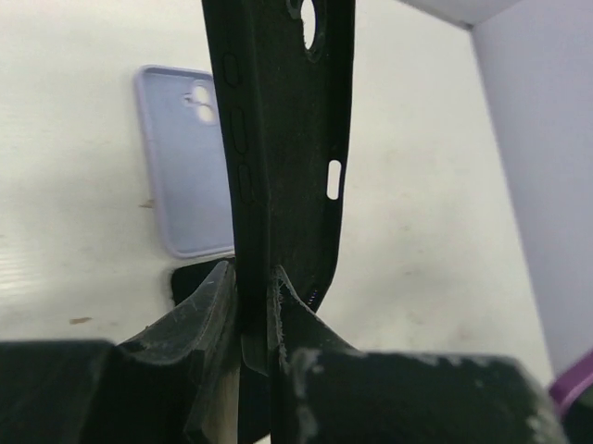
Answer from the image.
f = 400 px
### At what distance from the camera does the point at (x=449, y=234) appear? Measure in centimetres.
56.7 cm.

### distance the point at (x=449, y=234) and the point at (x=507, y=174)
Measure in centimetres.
29.6 cm.

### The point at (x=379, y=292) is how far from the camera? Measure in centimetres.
44.4 cm.

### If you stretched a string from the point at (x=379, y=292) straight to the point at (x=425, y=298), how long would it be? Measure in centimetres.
8.9 cm.

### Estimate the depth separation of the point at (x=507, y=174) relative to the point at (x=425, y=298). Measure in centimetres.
27.5 cm.

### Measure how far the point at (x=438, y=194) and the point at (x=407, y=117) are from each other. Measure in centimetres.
11.5 cm.

